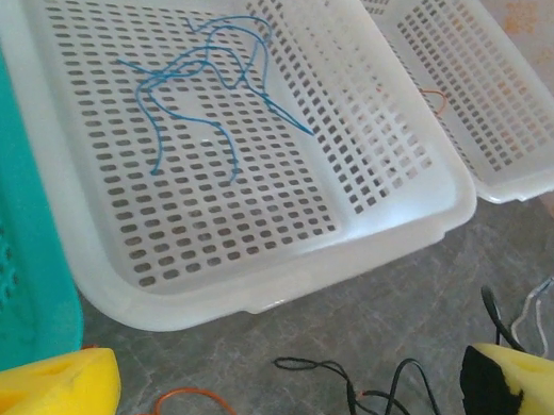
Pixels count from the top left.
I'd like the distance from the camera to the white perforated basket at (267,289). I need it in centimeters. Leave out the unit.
18.4
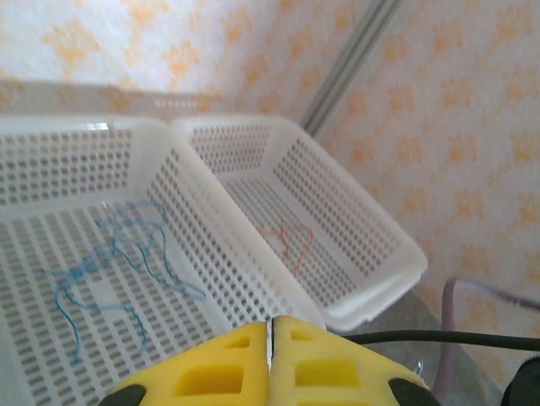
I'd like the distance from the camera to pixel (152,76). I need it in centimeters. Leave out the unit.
51.7
